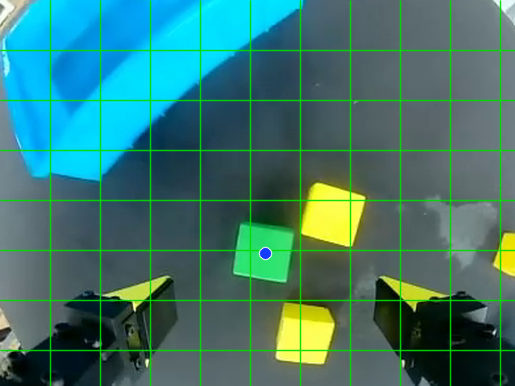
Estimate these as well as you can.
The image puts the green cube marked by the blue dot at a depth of 14.8 centimeters.
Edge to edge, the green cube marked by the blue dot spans 3.1 centimeters.
